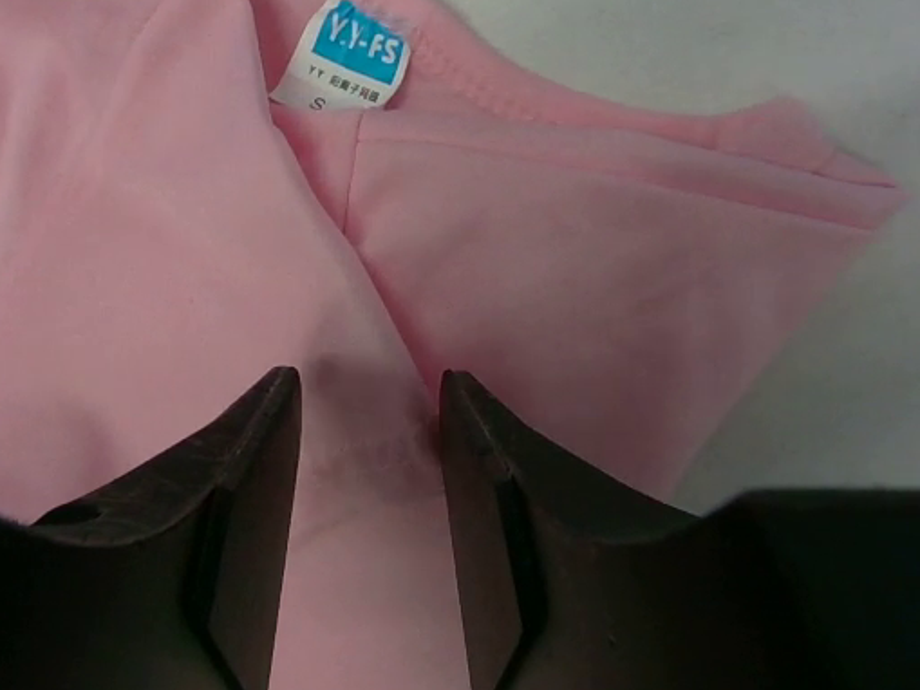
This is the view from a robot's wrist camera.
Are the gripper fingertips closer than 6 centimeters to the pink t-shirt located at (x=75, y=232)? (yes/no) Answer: no
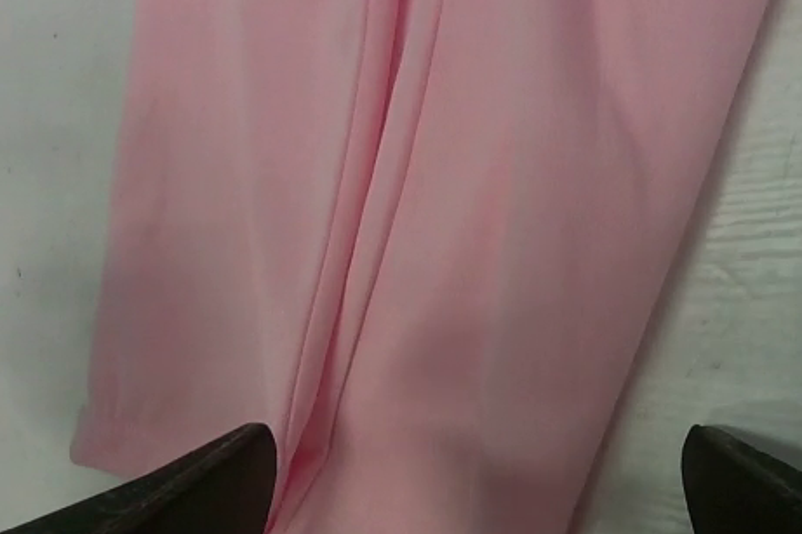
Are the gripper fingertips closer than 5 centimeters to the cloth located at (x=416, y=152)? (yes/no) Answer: no
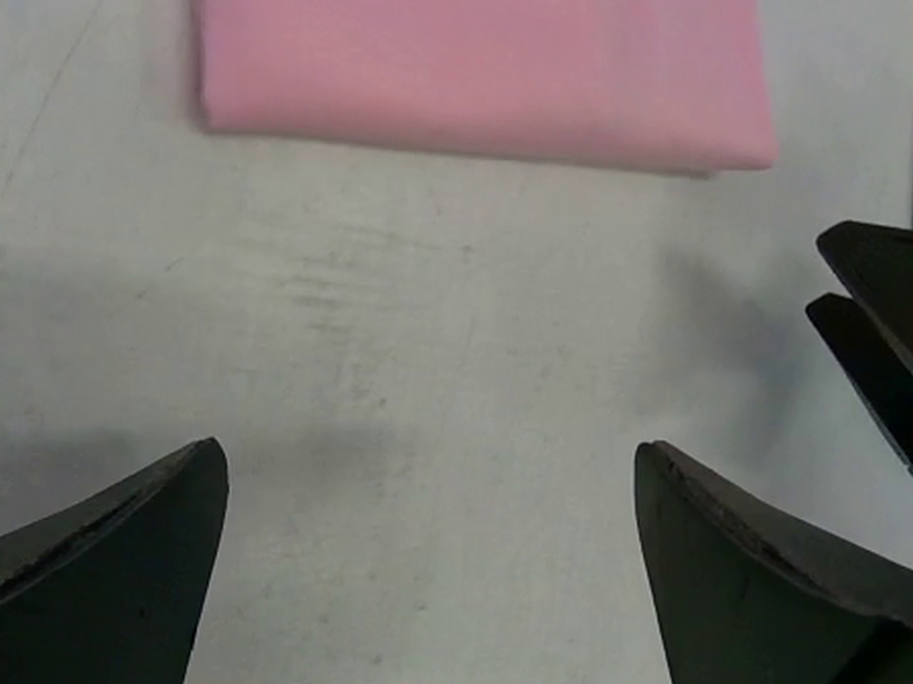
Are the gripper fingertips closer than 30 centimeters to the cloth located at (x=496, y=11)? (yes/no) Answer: yes
